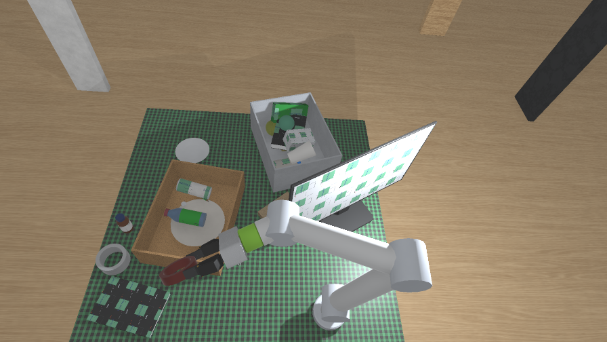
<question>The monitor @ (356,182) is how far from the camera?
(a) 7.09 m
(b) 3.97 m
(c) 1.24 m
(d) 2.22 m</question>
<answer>c</answer>
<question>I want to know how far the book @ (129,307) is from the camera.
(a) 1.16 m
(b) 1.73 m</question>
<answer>a</answer>
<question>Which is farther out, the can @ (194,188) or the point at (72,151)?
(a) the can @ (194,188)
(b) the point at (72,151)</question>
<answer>b</answer>
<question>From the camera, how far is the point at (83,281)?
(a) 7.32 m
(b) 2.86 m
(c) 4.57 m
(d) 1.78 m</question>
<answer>d</answer>
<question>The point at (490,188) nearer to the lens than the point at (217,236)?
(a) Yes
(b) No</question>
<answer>b</answer>
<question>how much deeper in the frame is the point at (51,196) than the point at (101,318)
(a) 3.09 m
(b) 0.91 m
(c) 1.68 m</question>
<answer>b</answer>
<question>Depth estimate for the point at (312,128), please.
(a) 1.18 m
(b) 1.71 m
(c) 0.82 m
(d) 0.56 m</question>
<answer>b</answer>
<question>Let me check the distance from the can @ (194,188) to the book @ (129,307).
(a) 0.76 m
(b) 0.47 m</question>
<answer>b</answer>
